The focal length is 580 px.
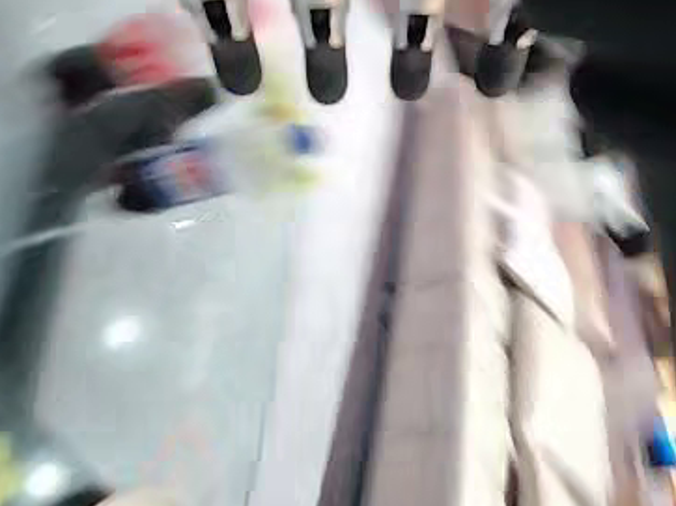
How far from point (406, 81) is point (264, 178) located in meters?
0.373

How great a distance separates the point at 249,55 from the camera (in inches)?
6.02

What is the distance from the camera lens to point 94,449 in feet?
1.791

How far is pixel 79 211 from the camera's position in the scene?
554 millimetres

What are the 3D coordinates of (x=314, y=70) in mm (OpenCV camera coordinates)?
(-7, -55, 173)

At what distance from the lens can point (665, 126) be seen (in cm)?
4.7

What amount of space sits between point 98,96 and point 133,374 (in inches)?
10.70

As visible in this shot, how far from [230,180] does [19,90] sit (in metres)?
0.191

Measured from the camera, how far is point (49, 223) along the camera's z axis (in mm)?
524

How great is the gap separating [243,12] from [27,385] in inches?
18.27

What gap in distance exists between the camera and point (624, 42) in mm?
48

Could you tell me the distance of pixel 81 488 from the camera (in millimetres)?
525

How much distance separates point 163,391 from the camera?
63.3 cm

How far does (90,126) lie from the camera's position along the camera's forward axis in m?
0.569

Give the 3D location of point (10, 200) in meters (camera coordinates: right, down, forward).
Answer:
(-0.268, -0.044, 0.493)

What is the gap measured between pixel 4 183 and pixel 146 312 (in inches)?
7.61

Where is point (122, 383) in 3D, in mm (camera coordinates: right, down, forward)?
(-208, 127, 584)

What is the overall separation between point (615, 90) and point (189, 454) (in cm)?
68.1
